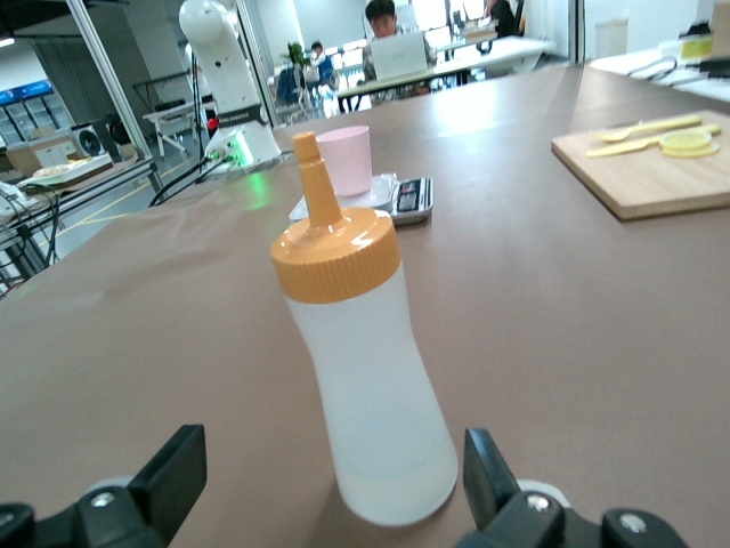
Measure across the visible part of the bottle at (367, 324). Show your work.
Real span: about 4.6 cm
Edges: (306, 343), (409, 313)
Span in the image = sqrt((409 - 306)^2 + (343 - 313)^2) = 107 px
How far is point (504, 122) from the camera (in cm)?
100.6
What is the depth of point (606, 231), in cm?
45.7
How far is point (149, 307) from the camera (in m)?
0.54
